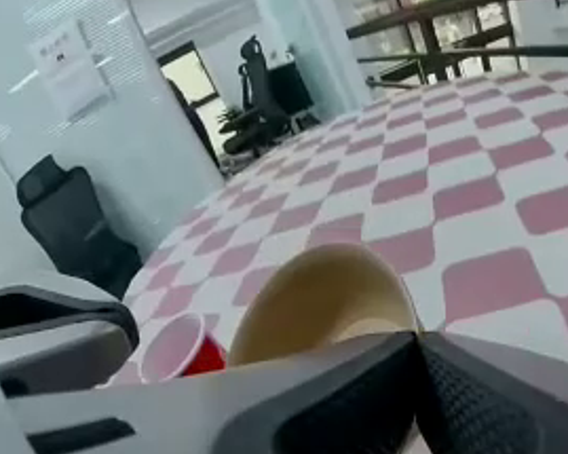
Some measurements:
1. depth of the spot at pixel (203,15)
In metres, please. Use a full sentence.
From where the picture was taken, the spot at pixel (203,15) is about 3.99 metres away.
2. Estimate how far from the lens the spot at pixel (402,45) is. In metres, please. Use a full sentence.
As far as I can tell, the spot at pixel (402,45) is 4.58 metres from the camera.
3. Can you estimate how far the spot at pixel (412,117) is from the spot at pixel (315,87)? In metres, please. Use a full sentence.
The spot at pixel (315,87) and the spot at pixel (412,117) are 1.99 metres apart.
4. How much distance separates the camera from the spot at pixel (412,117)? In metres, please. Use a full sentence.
In this image, the depth of the spot at pixel (412,117) is roughly 0.63 metres.
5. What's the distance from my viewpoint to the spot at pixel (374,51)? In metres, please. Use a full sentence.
The camera depth at the spot at pixel (374,51) is 4.53 metres.
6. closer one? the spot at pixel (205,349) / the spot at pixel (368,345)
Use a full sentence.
For the spot at pixel (205,349) versus the spot at pixel (368,345), closer to the camera is the spot at pixel (368,345).
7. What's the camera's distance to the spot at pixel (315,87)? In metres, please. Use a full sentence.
The camera is separated from the spot at pixel (315,87) by 2.43 metres.
